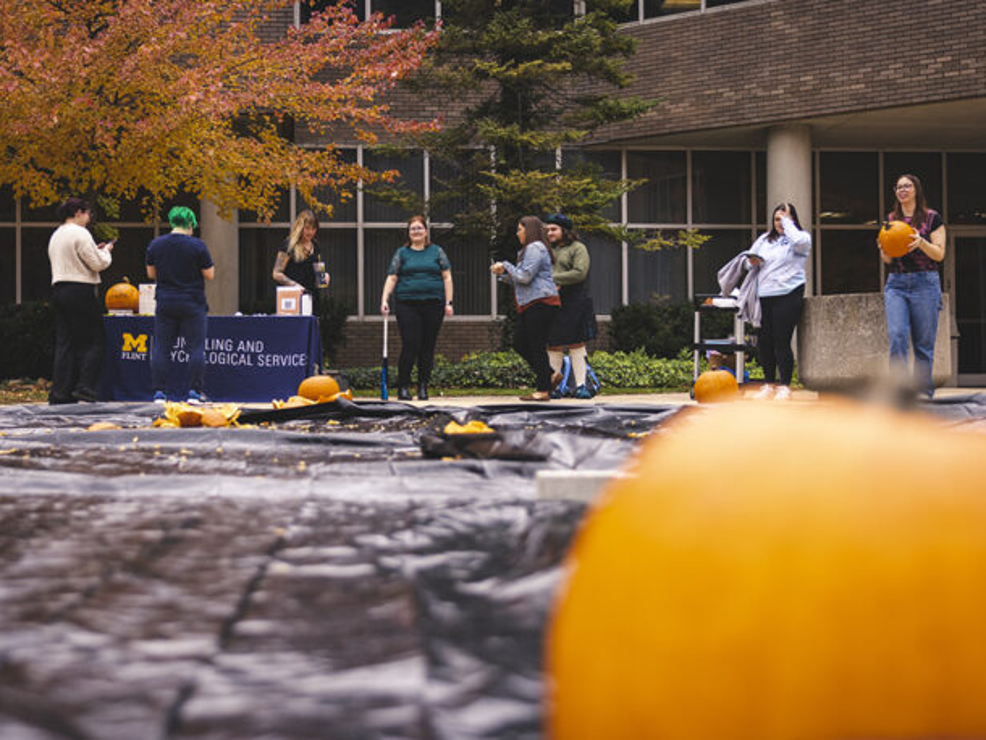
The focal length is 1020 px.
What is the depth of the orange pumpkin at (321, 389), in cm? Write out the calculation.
Edges: (297, 388), (340, 388)
Physical span ~ 36.9 cm
Span in pixels = 340 - 297 = 43 px
Distance from the camera = focal length * physical span / span in pixels = 1020 * 36.9 / 43 = 875.3 cm
